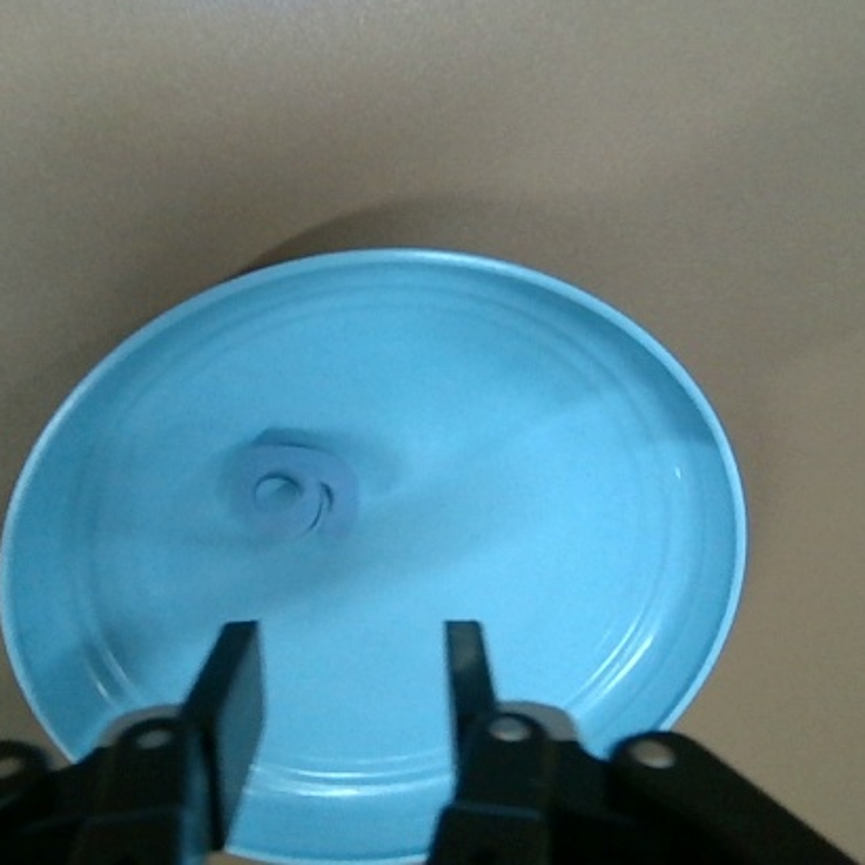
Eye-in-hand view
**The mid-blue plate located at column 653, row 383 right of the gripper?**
yes

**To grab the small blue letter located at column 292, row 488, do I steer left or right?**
left

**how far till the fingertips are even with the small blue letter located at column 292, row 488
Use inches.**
2in

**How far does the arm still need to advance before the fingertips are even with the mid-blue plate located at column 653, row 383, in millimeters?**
51mm

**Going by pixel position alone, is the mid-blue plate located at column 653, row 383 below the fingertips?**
no

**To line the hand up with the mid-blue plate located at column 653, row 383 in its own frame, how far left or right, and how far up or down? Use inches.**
right 3in / up 2in

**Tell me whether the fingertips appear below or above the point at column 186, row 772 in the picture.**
above

